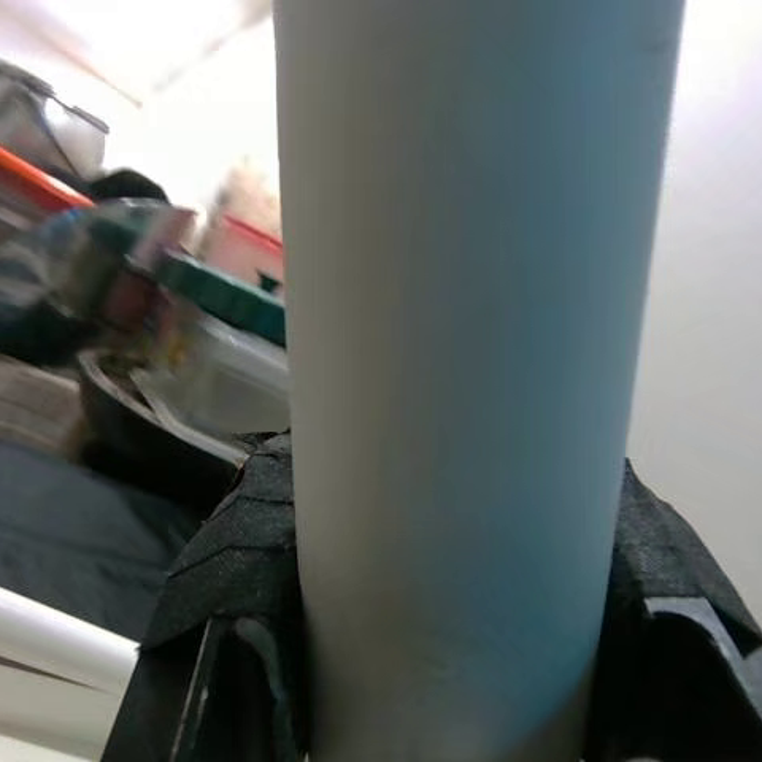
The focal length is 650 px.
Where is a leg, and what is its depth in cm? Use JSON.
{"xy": [467, 318], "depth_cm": 5.3}
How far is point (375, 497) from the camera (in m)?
0.055
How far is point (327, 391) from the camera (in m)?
0.056
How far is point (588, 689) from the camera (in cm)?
6.4
